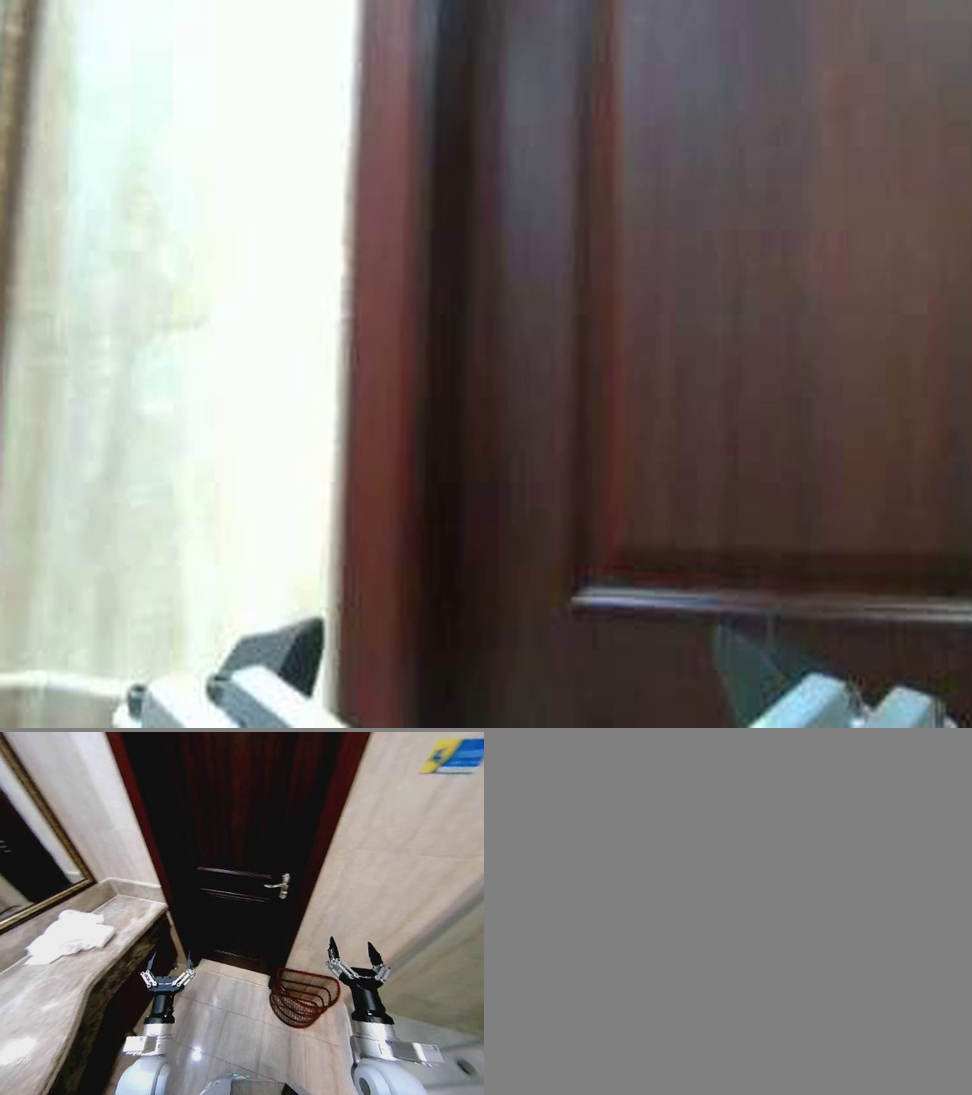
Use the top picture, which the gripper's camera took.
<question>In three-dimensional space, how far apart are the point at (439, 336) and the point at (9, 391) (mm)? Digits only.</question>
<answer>473</answer>
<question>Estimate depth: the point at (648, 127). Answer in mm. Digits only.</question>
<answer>823</answer>
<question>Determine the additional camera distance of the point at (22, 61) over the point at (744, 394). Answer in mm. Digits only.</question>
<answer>162</answer>
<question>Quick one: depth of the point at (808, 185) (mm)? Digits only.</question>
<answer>767</answer>
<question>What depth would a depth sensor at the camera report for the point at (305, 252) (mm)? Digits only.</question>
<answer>825</answer>
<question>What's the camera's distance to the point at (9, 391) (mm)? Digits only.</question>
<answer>901</answer>
